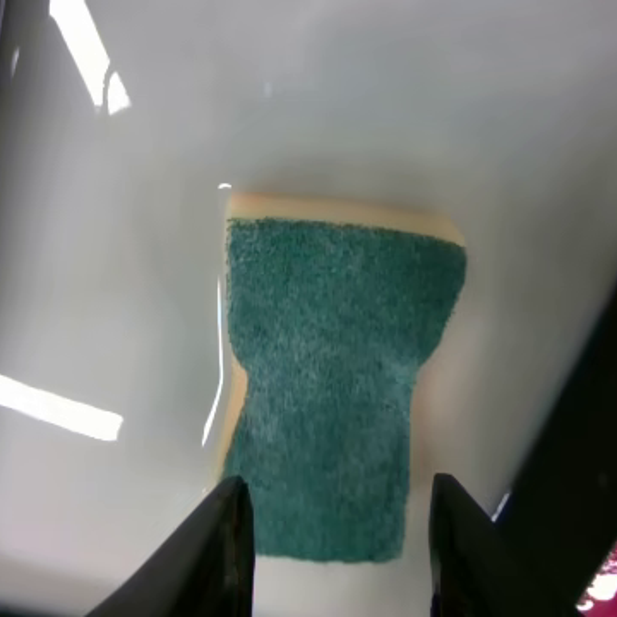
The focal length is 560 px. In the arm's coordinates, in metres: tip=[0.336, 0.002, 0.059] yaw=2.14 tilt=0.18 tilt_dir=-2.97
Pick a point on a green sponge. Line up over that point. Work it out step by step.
Green sponge: at (343, 290)
Where the gripper would land: (326, 401)
Error right in the picture ≈ 0.003 m
Error up in the picture ≈ 0.028 m
Picture right, in the arm's axes = (cos(yaw), sin(yaw)) = (cos(2.14), sin(2.14)) = (-0.539, 0.842)
Picture up, in the arm's axes = (-sin(yaw), cos(yaw)) = (-0.842, -0.539)
Move = error right × picture right + error up × picture up = 0.003 × (-0.539, 0.842) + 0.028 × (-0.842, -0.539) = (-0.025, -0.013) m
New position = tip + move = (0.336, 0.002) + (-0.025, -0.013) = (0.311, -0.011) m
Length of the move = √((-0.025)² + (-0.013)²) = 0.028 m
Lined up to begin with (within 0.02 m)? 0.028 ≥ 0.02, so no
